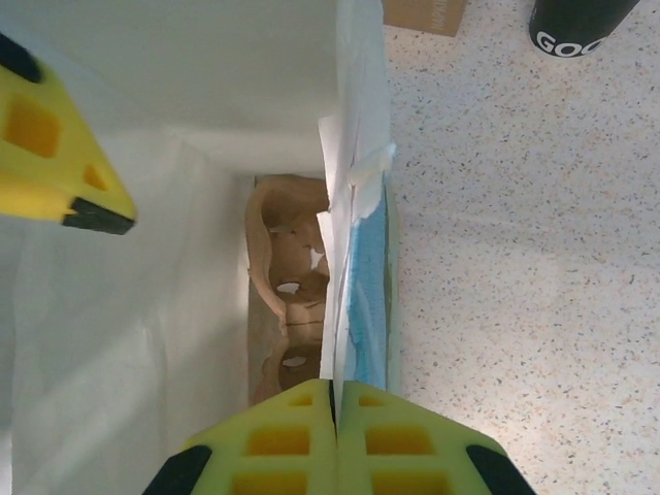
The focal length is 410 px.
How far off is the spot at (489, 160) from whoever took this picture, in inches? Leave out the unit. 13.9
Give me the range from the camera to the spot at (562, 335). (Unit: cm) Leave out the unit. 31.6
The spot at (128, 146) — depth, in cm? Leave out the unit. 20.7
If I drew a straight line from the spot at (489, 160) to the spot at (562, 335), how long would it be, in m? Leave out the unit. 0.158
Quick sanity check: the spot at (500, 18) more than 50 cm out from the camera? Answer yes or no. No.
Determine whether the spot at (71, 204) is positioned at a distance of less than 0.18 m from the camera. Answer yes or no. Yes.
